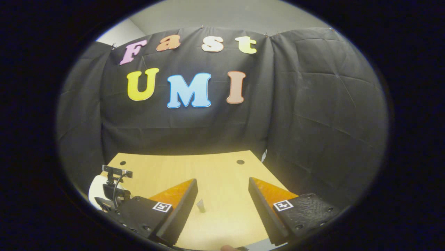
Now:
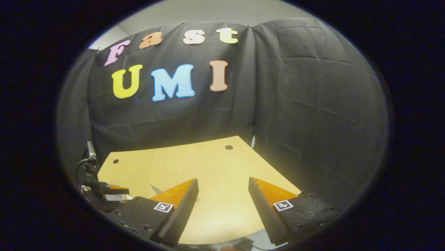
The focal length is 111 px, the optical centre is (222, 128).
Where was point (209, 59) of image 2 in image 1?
[228, 69]
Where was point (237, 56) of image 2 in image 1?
[255, 67]
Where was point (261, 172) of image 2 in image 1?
hidden
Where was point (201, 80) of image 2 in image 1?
[218, 90]
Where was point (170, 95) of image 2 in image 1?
[186, 104]
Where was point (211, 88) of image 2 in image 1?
[227, 99]
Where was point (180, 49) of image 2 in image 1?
[199, 56]
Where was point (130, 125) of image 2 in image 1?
[141, 128]
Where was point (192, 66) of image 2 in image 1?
[209, 75]
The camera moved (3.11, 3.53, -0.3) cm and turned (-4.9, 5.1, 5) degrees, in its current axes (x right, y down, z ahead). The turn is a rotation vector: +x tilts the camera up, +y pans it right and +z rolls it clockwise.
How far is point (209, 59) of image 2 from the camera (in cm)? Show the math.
Match in image 1: (228, 69)
Lens distortion: too large to triangulate
Depth by eye: about 77.9 cm
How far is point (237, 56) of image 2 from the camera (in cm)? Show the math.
Match in image 1: (255, 67)
Lens distortion: too large to triangulate
Depth by eye: about 80.0 cm
